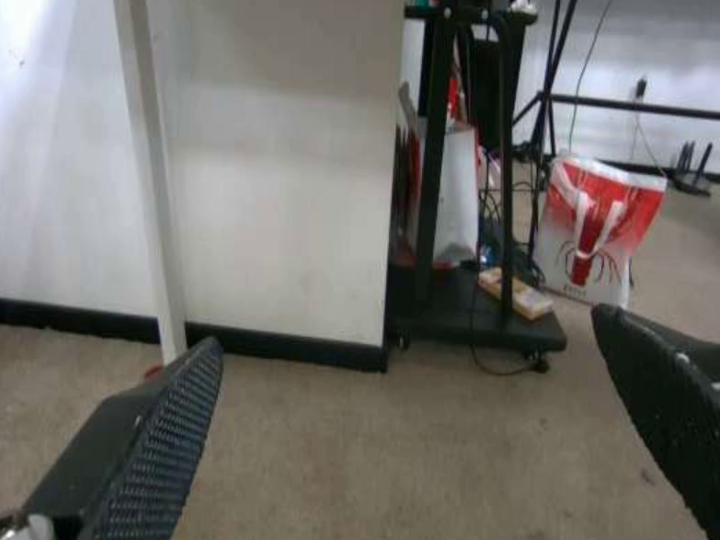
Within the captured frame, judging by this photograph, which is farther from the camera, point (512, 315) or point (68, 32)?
point (512, 315)

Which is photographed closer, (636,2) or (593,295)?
(593,295)

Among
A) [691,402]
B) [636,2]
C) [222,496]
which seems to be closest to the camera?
[691,402]

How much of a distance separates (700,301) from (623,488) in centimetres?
94.9

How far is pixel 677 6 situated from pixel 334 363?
109.46 inches

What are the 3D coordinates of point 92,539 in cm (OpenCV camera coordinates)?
(-4.0, 3.1, 6.6)

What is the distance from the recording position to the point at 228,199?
892 millimetres

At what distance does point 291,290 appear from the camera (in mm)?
941

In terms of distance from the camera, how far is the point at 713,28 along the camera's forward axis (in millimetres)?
2588

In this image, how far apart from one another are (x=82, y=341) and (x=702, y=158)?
3297mm

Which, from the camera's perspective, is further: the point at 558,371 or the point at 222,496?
the point at 558,371

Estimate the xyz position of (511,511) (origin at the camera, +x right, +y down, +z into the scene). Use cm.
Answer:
(24.9, 29.5, 71.1)

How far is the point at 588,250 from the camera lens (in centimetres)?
126.6

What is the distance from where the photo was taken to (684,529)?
2.299 ft

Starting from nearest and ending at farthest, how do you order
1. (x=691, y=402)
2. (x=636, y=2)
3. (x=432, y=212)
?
(x=691, y=402), (x=432, y=212), (x=636, y=2)

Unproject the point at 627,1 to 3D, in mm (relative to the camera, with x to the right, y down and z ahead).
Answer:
(1542, -1158, 2581)

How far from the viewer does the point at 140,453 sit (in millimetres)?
79

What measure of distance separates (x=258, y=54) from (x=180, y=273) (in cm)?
37.8

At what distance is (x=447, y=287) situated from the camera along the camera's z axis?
1.14m

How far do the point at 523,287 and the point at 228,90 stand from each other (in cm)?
77.2

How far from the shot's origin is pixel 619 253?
123.9 centimetres

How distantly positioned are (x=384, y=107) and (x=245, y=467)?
1.743 feet

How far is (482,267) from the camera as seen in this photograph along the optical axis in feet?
4.04
